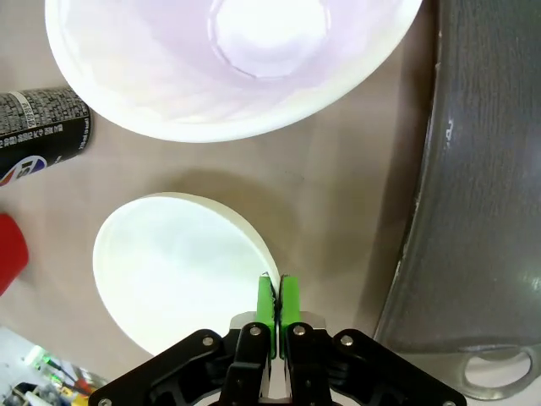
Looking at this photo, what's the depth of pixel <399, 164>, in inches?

Somewhere near 6.4 inches.

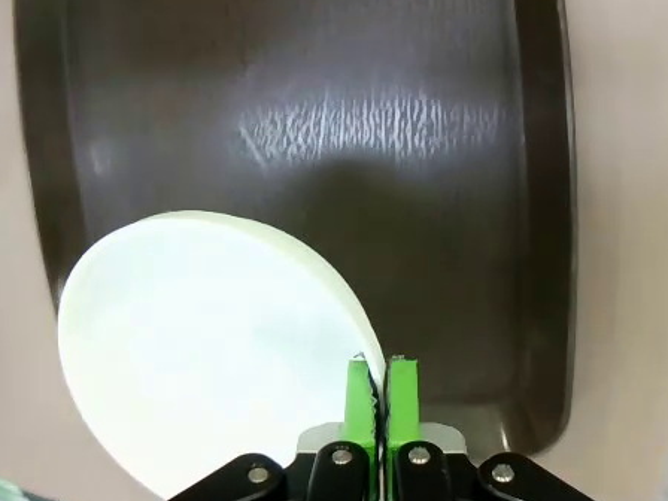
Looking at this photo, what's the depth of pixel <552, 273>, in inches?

Somewhere near 9.1 inches.

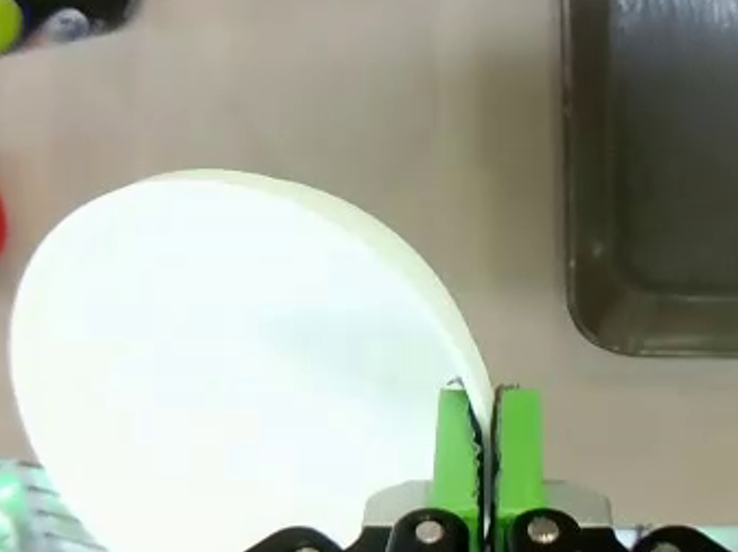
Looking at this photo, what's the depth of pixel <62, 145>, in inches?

Somewhere near 15.8 inches.

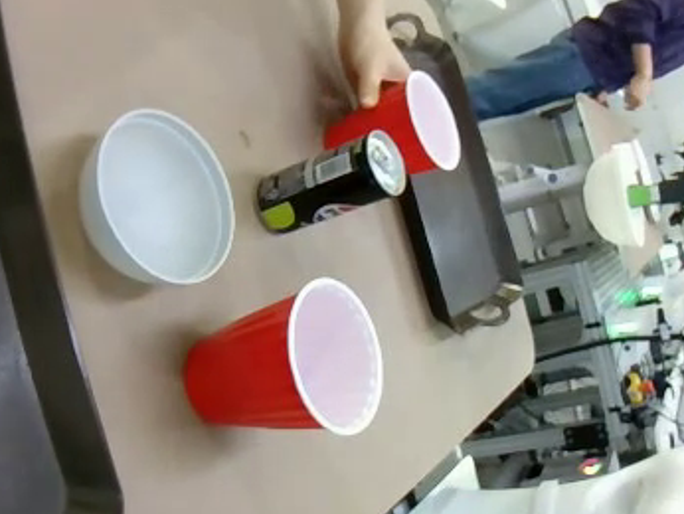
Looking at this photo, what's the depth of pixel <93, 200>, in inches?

Somewhere near 15.6 inches.

